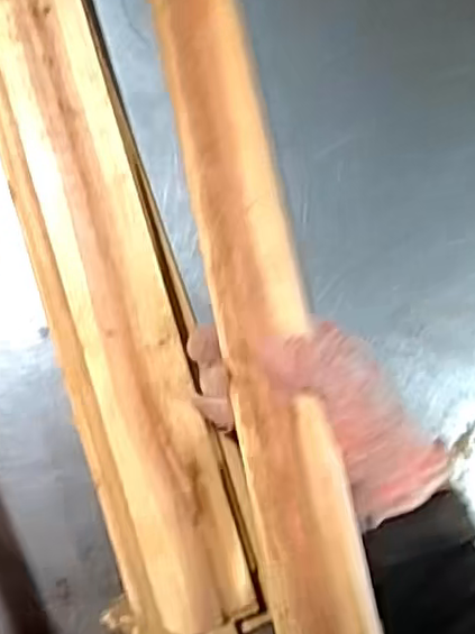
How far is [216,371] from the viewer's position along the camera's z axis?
42.6cm

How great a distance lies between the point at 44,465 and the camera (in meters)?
0.49

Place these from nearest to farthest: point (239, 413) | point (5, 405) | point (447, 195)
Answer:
point (239, 413)
point (5, 405)
point (447, 195)

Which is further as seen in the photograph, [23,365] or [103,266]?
[23,365]

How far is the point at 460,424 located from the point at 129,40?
0.37 meters

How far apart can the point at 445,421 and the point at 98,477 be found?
25.5 centimetres

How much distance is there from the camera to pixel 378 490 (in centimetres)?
38.8

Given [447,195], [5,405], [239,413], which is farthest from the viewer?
[447,195]

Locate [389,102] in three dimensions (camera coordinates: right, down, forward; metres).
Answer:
(0.118, -0.167, 0.550)

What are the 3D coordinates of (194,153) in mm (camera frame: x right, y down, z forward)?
(-27, -103, 451)

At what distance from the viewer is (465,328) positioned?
0.54 metres

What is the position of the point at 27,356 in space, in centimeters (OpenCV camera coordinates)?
(-14.5, 2.8, 49.7)

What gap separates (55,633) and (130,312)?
0.761 feet

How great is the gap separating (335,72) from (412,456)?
308mm

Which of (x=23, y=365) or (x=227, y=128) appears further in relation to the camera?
(x=23, y=365)

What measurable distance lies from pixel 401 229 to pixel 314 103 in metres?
0.12

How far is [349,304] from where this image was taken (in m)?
0.52

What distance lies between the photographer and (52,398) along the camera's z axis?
1.622 ft

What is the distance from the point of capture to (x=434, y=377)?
1.723 ft

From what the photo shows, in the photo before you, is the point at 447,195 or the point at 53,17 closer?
the point at 53,17

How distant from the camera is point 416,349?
52.7 centimetres

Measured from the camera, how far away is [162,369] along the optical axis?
17.47 inches

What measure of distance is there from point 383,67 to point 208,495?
0.35 m
